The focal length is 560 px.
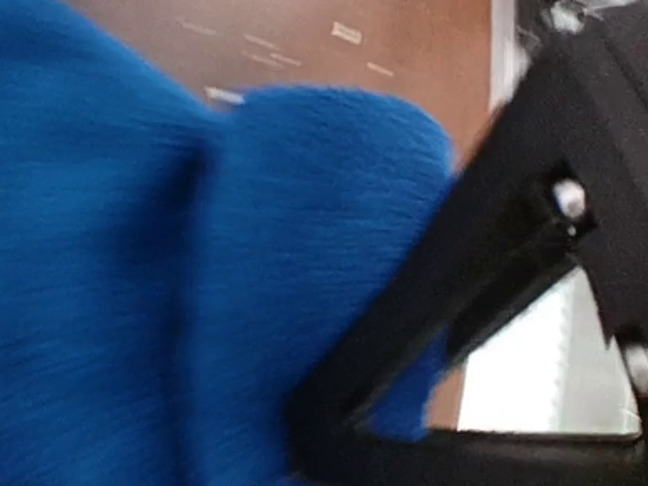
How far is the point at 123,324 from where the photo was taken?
9.0 cm

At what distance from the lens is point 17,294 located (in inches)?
3.05

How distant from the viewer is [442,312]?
80mm

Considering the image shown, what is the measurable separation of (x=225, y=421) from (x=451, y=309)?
43 millimetres

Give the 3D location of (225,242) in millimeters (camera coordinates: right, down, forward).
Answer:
(-17, 0, 95)

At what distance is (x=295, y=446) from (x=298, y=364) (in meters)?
0.01

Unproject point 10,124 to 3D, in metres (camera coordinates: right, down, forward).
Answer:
(-0.049, -0.019, 0.078)

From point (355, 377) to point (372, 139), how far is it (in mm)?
42

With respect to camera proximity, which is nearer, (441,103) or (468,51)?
(441,103)

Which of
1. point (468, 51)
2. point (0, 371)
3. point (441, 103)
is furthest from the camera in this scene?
point (468, 51)

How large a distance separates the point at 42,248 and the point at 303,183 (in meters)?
0.05

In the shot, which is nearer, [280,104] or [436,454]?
[436,454]

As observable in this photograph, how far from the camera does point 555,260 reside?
3.78 inches

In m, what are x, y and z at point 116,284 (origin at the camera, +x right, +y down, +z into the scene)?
(-0.035, 0.007, 0.090)

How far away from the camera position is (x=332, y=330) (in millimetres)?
96

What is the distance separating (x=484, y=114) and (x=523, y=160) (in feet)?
0.70

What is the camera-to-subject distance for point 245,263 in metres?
0.10

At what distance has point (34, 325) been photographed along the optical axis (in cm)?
7.9

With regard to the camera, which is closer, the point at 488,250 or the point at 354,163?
the point at 488,250

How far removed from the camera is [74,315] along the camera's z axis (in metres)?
0.08

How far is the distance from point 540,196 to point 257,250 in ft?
0.16

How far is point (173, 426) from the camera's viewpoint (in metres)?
0.09

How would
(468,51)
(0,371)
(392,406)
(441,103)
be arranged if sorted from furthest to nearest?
(468,51), (441,103), (392,406), (0,371)
